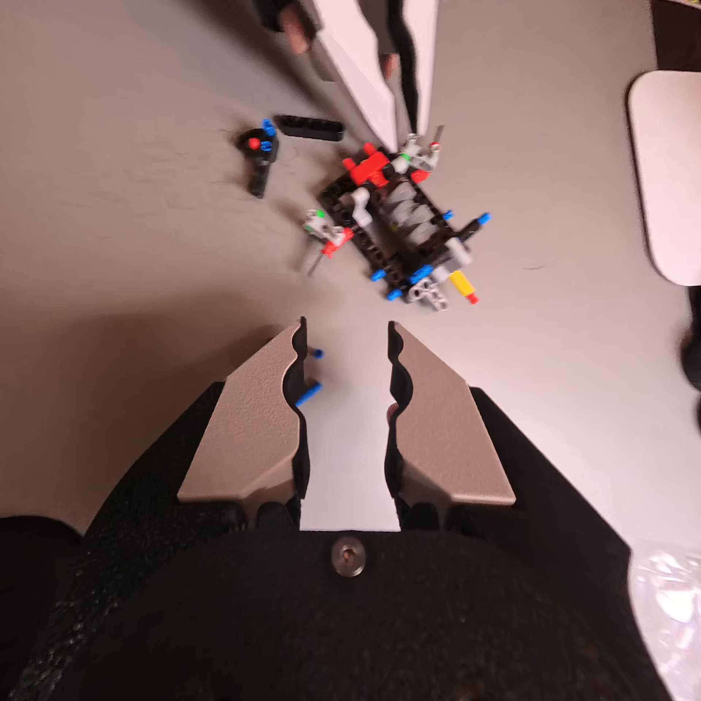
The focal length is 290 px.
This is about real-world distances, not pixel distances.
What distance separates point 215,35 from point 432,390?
0.852 feet

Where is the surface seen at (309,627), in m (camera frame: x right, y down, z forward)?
(-0.006, 0.040, 0.042)

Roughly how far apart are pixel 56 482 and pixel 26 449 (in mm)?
24

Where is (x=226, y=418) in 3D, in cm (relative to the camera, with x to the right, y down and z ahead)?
(-3.4, 1.9, 8.1)

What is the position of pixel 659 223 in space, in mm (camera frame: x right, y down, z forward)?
(233, -95, 221)

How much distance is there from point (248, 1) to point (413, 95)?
0.137 meters

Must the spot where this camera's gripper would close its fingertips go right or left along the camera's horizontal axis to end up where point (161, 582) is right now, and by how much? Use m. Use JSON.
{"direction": "left", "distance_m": 0.030}

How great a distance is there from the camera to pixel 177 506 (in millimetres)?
60

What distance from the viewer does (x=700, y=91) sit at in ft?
0.764

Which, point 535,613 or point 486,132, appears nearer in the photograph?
point 535,613

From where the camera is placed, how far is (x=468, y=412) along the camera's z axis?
0.273 ft

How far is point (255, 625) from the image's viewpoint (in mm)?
42

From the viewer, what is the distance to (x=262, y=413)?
0.082 meters

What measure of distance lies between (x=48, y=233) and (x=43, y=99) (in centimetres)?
8.0

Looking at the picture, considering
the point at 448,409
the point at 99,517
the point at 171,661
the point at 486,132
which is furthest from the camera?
the point at 486,132

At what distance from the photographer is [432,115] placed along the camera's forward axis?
20.5 cm

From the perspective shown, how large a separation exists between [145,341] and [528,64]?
12.96 inches

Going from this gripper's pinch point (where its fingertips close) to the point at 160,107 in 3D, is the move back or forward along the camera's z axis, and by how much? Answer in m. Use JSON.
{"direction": "forward", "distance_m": 0.028}

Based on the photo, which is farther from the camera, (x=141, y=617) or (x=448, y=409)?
(x=448, y=409)

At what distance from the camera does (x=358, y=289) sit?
19.1 cm

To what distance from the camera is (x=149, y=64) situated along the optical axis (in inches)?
7.14

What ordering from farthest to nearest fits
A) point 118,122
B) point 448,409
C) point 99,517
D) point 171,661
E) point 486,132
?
point 486,132
point 118,122
point 448,409
point 99,517
point 171,661

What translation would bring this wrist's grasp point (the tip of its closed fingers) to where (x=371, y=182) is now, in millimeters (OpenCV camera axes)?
(13, -86, 23)

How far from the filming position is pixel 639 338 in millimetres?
217

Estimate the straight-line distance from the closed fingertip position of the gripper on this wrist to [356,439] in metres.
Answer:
0.078

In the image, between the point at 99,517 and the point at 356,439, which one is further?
the point at 356,439

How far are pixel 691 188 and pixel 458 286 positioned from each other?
21.7 cm
